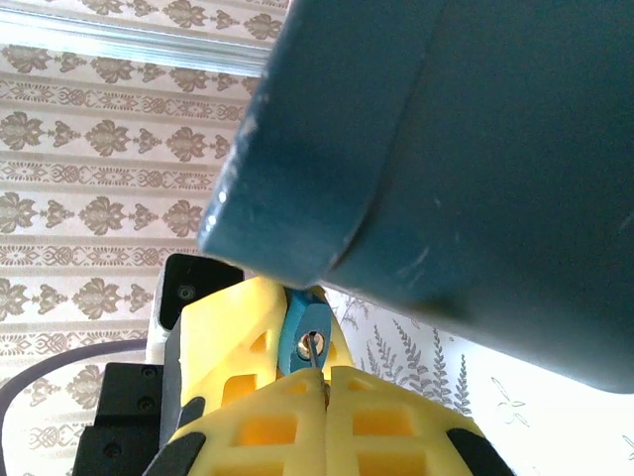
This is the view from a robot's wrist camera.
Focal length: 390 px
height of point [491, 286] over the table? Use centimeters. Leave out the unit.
5.7

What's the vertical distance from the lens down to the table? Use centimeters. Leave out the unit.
11.0

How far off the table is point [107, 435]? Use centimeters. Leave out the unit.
14.6

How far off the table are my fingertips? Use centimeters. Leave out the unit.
8.3

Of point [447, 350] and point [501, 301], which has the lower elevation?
point [447, 350]

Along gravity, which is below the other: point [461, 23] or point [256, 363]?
point [461, 23]

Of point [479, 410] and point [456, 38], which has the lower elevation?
point [479, 410]

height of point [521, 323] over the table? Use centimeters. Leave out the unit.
4.6

